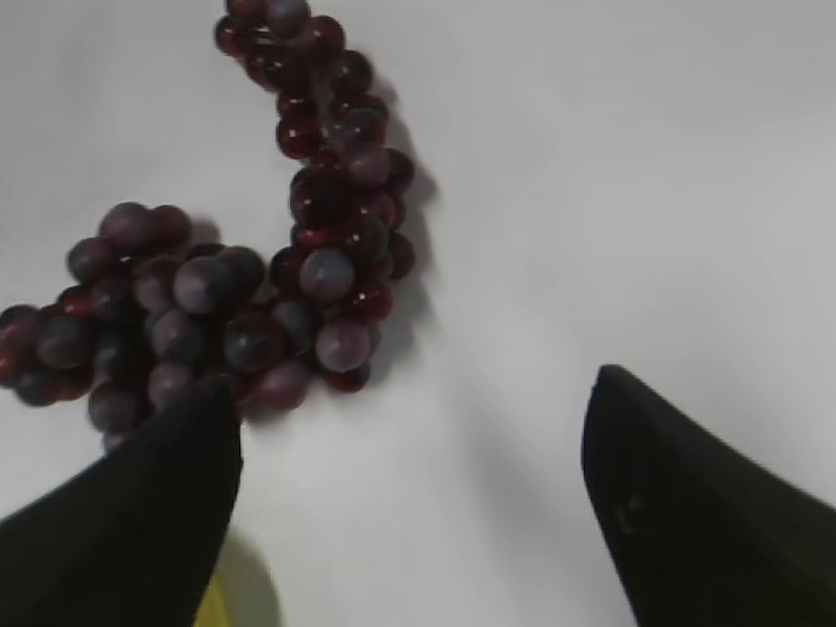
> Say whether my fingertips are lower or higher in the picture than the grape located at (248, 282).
lower
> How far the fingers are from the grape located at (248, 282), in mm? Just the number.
112
